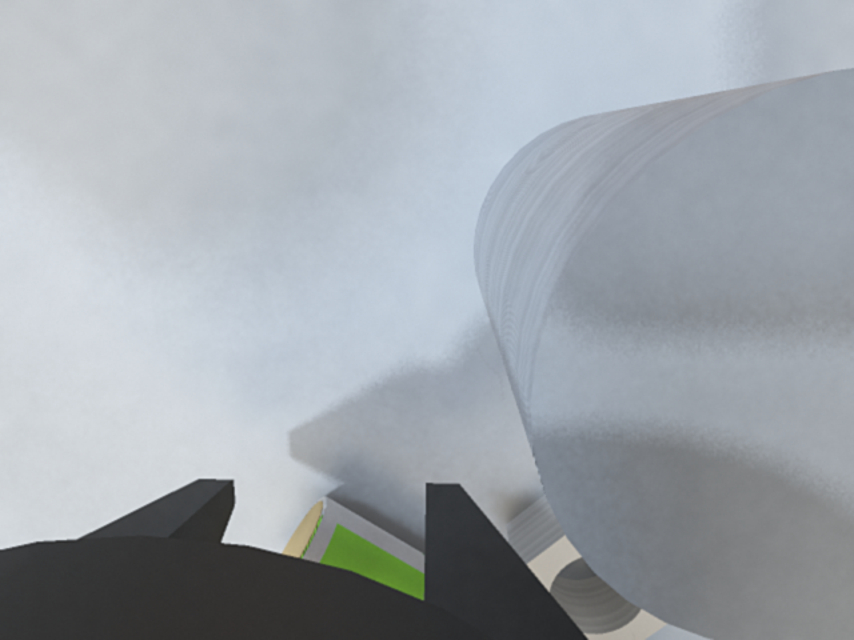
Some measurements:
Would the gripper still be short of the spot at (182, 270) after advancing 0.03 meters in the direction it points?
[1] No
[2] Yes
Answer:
1
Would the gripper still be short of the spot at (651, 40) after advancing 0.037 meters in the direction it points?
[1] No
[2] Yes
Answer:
1
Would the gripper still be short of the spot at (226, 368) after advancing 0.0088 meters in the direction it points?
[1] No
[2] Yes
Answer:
2
